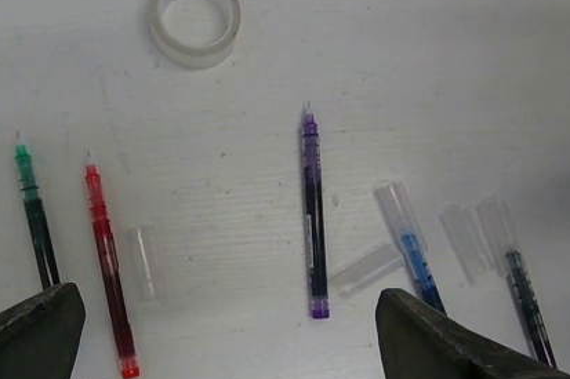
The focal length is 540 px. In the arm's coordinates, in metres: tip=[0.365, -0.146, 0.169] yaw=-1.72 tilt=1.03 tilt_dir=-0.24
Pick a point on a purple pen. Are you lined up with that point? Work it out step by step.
Purple pen: pixel (313, 204)
Spot straight below the gripper: (197, 305)
Error right in the image ≈ 0.063 m
Error up in the image ≈ 0.056 m
Image right, in the arm's axes = (cos(yaw), sin(yaw)) = (cos(-1.72), sin(-1.72)) = (-0.149, -0.989)
Image up, in the arm's axes = (-sin(yaw), cos(yaw)) = (0.989, -0.149)
Move = error right × image right + error up × image up = 0.063 × (-0.149, -0.989) + 0.056 × (0.989, -0.149) = (0.046, -0.071) m
Target = tip + move = (0.365, -0.146) + (0.046, -0.071) = (0.411, -0.217) m
Length of the move = √(0.046² + (-0.071)²) = 0.085 m
Lined up (within 0.02 m)? 0.085 ≥ 0.02, so no
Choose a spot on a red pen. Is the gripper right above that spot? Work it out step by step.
Red pen: pixel (101, 226)
Spot straight below the gripper: (197, 305)
Error right in the image ≈ -0.052 m
Error up in the image ≈ 0.041 m
Image right, in the arm's axes = (cos(yaw), sin(yaw)) = (cos(-1.72), sin(-1.72)) = (-0.149, -0.989)
Image up, in the arm's axes = (-sin(yaw), cos(yaw)) = (0.989, -0.149)
Move = error right × image right + error up × image up = -0.052 × (-0.149, -0.989) + 0.041 × (0.989, -0.149) = (0.048, 0.045) m
Target = tip + move = (0.365, -0.146) + (0.048, 0.045) = (0.413, -0.101) m
Length of the move = √(0.048² + 0.045²) = 0.066 m
Lined up (within 0.02 m)? 0.066 ≥ 0.02, so no
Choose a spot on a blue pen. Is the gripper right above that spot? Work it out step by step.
Blue pen: pixel (389, 195)
Spot straight below the gripper: (197, 305)
Error right in the image ≈ 0.111 m
Error up in the image ≈ 0.064 m
Image right, in the arm's axes = (cos(yaw), sin(yaw)) = (cos(-1.72), sin(-1.72)) = (-0.149, -0.989)
Image up, in the arm's axes = (-sin(yaw), cos(yaw)) = (0.989, -0.149)
Move = error right × image right + error up × image up = 0.111 × (-0.149, -0.989) + 0.064 × (0.989, -0.149) = (0.047, -0.119) m
Target = tip + move = (0.365, -0.146) + (0.047, -0.119) = (0.412, -0.265) m
Length of the move = √(0.047² + (-0.119)²) = 0.128 m
Lined up (within 0.02 m)? 0.128 ≥ 0.02, so no
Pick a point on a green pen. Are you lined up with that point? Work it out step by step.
Green pen: pixel (37, 222)
Spot straight below the gripper: (197, 305)
Error right in the image ≈ -0.084 m
Error up in the image ≈ 0.043 m
Image right, in the arm's axes = (cos(yaw), sin(yaw)) = (cos(-1.72), sin(-1.72)) = (-0.149, -0.989)
Image up, in the arm's axes = (-sin(yaw), cos(yaw)) = (0.989, -0.149)
Move = error right × image right + error up × image up = -0.084 × (-0.149, -0.989) + 0.043 × (0.989, -0.149) = (0.055, 0.077) m
Target = tip + move = (0.365, -0.146) + (0.055, 0.077) = (0.420, -0.069) m
Length of the move = √(0.055² + 0.077²) = 0.095 m
Lined up (within 0.02 m)? 0.095 ≥ 0.02, so no
